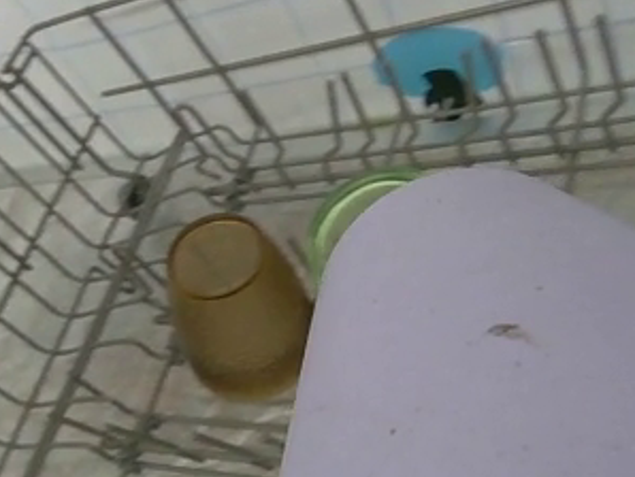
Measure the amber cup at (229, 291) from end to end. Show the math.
Actual size ≈ 9.7 cm
Opposite edges: (194, 221), (280, 393)
Apparent size = √((280 - 194)² + (393 - 221)²) = 192 px
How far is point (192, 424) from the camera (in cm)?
50.4
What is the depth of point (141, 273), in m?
0.620
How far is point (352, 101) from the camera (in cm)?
59.6
